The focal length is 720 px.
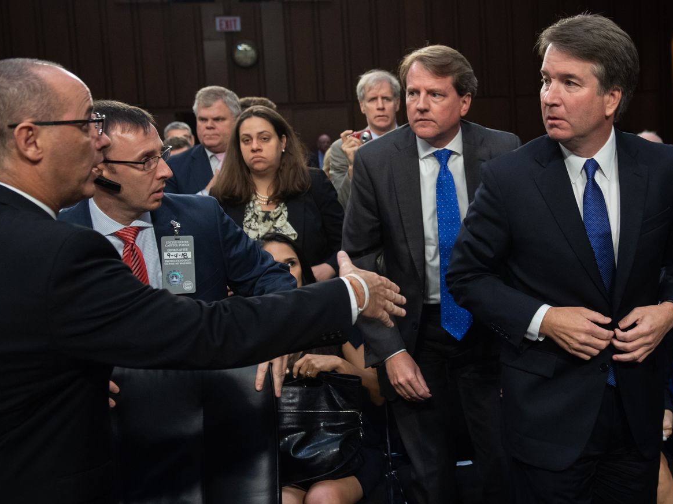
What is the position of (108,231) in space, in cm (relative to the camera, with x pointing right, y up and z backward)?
(-68, 6, -214)

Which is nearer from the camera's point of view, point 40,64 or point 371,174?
point 40,64

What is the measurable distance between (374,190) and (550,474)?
1.08 meters

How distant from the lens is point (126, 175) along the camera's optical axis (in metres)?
2.11

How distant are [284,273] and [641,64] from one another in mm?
9112

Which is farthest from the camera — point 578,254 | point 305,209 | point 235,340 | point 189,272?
point 305,209

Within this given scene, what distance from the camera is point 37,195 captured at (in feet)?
4.36

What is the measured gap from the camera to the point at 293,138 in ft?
11.2

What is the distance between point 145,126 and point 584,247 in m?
1.30

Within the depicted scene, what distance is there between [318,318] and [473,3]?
8.95m

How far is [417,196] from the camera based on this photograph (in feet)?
7.72

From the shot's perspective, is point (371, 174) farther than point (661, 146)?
Yes

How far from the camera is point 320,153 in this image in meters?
8.66

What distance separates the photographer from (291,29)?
9.13 m

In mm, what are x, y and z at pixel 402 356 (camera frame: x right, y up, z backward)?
(208, -331, -2276)

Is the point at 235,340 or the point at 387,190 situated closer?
the point at 235,340

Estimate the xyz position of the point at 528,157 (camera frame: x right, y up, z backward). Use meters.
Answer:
(0.49, 0.24, -1.82)

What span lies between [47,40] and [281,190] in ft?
21.8

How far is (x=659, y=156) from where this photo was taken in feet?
5.87

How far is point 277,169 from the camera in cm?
340

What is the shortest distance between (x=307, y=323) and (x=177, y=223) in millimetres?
929

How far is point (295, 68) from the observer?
9217 mm

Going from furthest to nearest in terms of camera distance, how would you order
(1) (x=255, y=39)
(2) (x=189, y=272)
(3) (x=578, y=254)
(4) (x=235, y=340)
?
(1) (x=255, y=39) > (2) (x=189, y=272) > (3) (x=578, y=254) > (4) (x=235, y=340)
